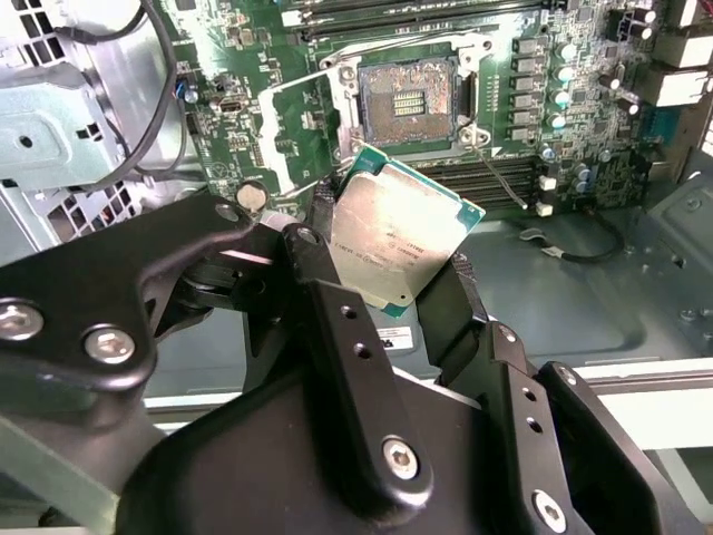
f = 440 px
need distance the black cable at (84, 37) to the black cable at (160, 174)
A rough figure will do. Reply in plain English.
Best guess: 0.09 m.

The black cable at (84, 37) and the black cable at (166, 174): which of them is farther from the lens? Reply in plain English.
The black cable at (166, 174) sits farther back.

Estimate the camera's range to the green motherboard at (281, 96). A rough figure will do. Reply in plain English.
0.27 m.

